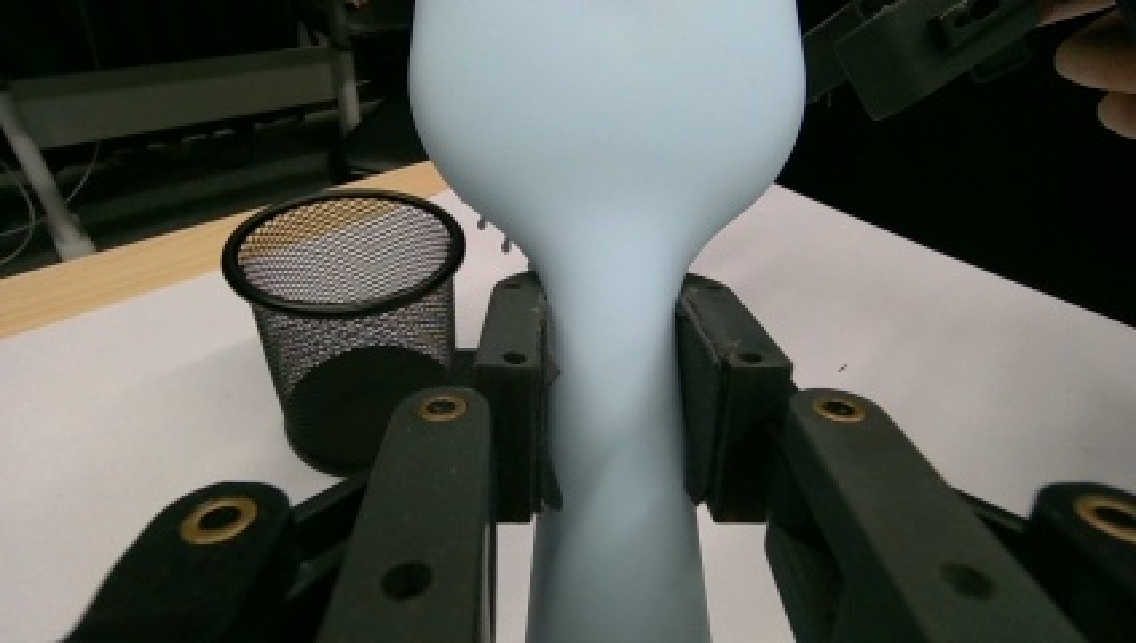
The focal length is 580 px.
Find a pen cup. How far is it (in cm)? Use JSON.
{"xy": [341, 261], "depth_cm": 26.9}
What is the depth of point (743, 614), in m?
0.229
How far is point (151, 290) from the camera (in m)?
0.374
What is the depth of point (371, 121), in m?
1.115
